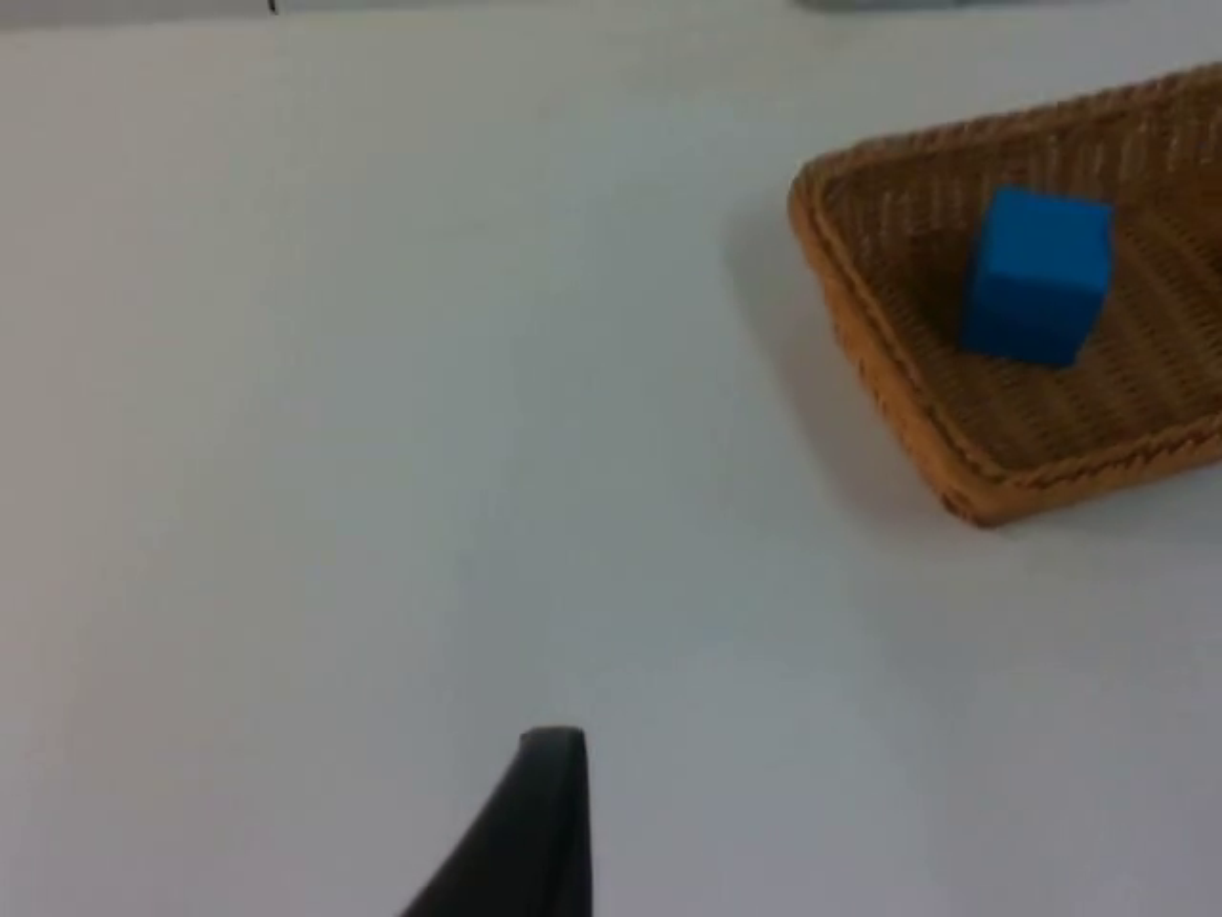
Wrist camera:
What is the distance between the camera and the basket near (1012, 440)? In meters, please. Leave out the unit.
0.505

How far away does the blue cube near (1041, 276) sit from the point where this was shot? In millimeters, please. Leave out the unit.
484

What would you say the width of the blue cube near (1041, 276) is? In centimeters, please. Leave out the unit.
5.3

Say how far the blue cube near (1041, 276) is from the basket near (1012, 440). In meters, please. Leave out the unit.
0.070

